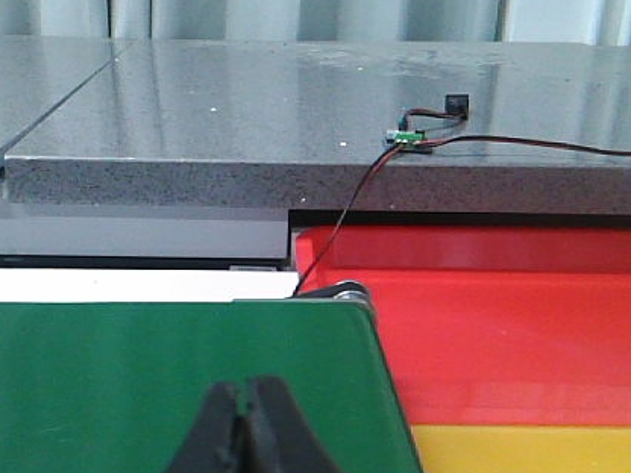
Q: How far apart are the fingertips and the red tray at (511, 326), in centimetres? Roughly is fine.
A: 45cm
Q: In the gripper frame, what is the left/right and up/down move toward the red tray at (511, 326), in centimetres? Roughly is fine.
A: right: 18cm, then down: 17cm
